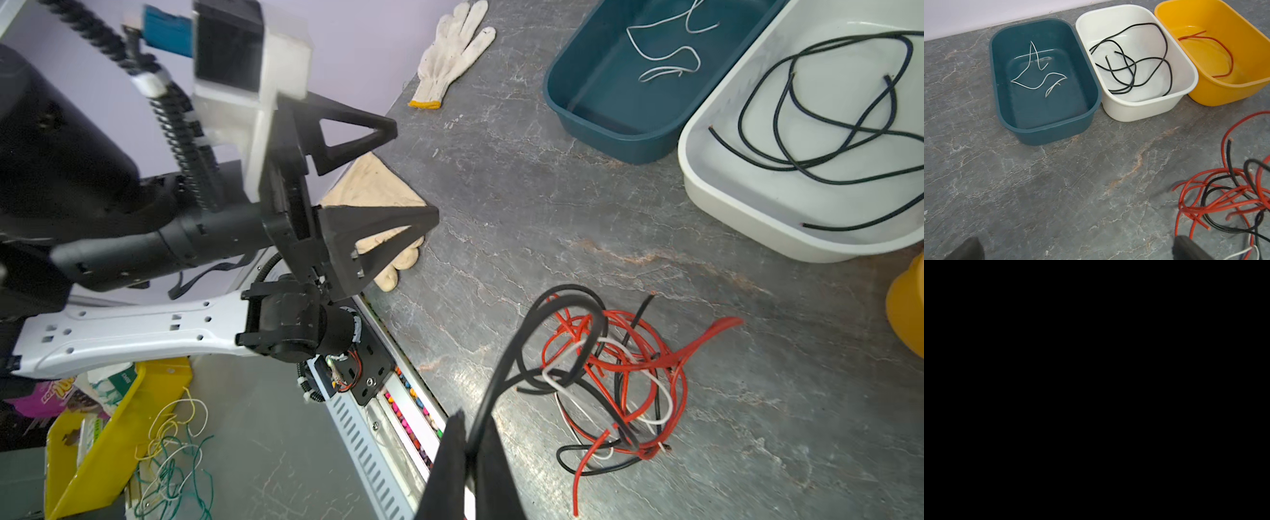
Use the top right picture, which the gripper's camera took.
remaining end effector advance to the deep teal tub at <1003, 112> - 23cm
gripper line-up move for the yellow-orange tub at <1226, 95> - right: 26cm, up: 0cm
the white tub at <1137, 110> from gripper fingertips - 25cm
